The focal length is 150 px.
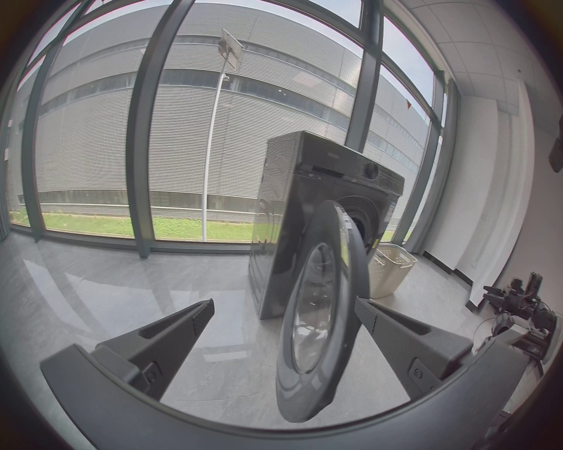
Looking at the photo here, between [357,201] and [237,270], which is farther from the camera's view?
[237,270]

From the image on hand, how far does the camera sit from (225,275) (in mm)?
945

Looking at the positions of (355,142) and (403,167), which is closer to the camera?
(355,142)

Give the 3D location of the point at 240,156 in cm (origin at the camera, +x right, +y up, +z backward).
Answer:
(-26.9, 45.0, -94.1)

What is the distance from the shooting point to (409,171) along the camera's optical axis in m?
1.501

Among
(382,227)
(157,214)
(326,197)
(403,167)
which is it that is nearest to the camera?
(326,197)

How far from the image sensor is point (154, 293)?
66.0cm

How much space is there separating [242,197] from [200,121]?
1.903 feet

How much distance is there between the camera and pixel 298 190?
0.440 metres

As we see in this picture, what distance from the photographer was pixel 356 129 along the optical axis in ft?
3.289

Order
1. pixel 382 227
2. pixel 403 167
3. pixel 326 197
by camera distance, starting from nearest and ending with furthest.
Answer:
1. pixel 326 197
2. pixel 382 227
3. pixel 403 167

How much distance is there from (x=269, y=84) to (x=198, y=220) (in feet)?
3.448

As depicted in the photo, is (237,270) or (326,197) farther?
(237,270)

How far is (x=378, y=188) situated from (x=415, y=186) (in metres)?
1.872

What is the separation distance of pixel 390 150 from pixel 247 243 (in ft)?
5.395

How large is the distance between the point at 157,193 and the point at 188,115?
0.550 metres

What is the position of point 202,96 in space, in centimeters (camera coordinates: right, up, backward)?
(-47.4, 77.9, -69.4)

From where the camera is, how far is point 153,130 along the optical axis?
0.676 m

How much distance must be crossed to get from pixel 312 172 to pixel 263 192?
312 mm

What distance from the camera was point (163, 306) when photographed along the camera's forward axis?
0.612 meters

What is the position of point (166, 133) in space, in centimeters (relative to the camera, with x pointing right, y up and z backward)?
(-70.4, 56.7, -72.1)

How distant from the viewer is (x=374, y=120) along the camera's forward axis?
103.3cm

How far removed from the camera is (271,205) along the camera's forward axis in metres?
0.565
